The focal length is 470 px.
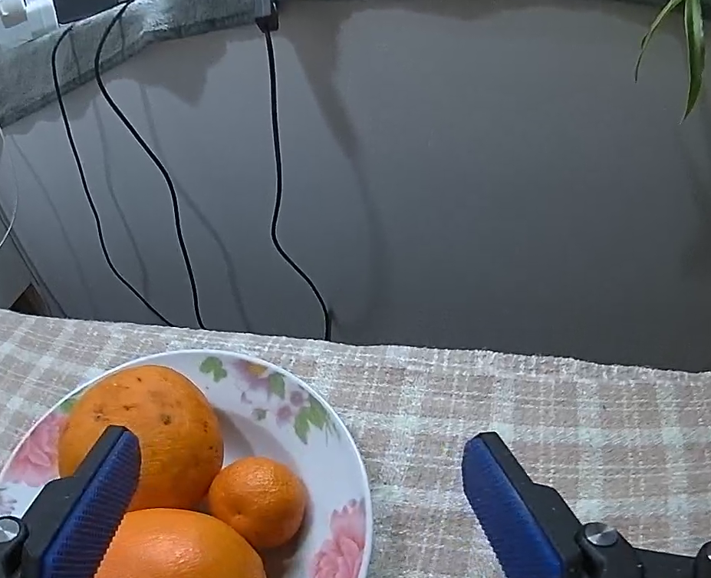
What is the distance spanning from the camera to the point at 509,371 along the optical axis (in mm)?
240

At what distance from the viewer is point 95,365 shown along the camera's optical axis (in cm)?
26.9

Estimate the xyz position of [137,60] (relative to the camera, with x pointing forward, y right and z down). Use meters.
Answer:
(0.346, -0.183, -0.203)

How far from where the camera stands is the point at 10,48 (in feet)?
1.156

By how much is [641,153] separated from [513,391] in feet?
0.768

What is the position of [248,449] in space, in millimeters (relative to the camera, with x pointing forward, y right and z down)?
(201, -47, 73)

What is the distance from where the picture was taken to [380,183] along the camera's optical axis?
0.391m

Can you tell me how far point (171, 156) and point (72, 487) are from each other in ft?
1.285

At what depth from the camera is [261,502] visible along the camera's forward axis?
0.155m

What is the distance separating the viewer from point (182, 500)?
15.4 cm

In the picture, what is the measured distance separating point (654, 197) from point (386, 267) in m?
0.257

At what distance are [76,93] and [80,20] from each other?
0.076 meters

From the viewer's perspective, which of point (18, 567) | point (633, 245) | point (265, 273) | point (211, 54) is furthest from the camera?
point (265, 273)

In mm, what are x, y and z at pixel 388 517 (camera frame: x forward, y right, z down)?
(186, 16, 97)

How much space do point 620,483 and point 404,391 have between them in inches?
4.71

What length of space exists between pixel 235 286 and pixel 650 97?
44.6 cm

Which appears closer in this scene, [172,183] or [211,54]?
[211,54]

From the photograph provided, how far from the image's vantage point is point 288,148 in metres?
0.387

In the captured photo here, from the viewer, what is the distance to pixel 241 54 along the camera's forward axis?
33.4 cm

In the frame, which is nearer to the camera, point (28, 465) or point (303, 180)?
point (28, 465)

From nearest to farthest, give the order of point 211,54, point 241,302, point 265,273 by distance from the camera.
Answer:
point 211,54 → point 265,273 → point 241,302

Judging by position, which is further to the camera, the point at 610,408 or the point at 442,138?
the point at 442,138

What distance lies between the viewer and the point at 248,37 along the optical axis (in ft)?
1.062
